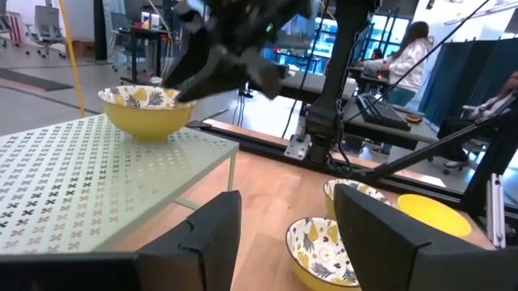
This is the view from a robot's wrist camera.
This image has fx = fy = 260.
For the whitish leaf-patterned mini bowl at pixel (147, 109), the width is 97 mm.
